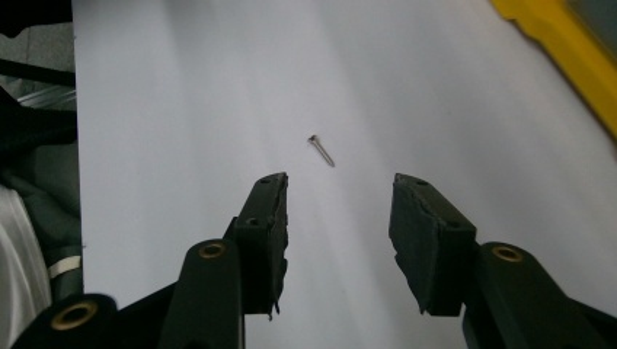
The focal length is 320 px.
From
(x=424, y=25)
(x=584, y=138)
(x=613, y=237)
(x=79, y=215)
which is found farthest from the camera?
(x=79, y=215)

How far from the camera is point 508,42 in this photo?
0.701 ft

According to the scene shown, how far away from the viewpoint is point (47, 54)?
1.268m

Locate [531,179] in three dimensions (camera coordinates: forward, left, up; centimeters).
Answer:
(17.8, -12.7, -0.3)

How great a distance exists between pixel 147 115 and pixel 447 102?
0.718ft

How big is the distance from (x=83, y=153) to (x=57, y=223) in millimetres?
110

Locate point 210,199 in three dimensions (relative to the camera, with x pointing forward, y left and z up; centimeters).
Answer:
(21.0, 6.5, -1.7)

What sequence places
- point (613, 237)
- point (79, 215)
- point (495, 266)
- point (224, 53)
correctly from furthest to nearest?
point (79, 215) → point (224, 53) → point (613, 237) → point (495, 266)

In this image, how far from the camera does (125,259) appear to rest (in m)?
0.203

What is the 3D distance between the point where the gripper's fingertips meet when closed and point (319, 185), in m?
0.088

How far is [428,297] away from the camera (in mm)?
74

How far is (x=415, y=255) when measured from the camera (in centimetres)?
8.1

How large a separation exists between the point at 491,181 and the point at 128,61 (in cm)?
29.2

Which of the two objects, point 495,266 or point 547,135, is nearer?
point 495,266

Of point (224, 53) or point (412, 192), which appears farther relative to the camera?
point (224, 53)

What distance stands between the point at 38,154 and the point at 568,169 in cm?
46.7

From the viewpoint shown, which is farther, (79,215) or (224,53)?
(79,215)

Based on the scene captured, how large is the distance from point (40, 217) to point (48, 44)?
55.26 inches

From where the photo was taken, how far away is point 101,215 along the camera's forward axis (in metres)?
0.217

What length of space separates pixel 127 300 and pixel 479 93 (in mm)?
257

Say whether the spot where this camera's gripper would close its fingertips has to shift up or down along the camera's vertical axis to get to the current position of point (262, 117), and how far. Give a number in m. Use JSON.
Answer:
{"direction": "up", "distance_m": 0.048}

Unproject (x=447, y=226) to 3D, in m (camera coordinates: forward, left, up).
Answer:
(0.070, -0.031, -0.012)

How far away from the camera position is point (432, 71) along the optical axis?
0.216 meters

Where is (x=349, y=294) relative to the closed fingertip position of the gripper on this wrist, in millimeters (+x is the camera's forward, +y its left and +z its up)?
(61, -14, -60)

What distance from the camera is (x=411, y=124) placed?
20.5cm

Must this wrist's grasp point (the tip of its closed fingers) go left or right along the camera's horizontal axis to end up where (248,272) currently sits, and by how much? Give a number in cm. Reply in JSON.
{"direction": "left", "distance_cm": 2.3}

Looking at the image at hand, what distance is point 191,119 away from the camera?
237mm
